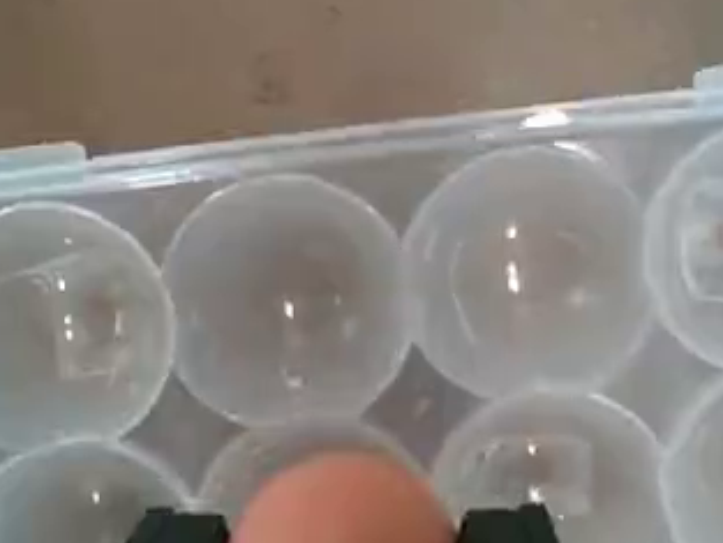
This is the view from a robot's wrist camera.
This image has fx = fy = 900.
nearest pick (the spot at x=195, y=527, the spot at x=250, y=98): The spot at x=195, y=527.
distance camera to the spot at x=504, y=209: 18 cm.
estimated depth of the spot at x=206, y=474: 18 cm.
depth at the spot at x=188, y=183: 17 cm.
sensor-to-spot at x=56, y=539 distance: 19 cm.
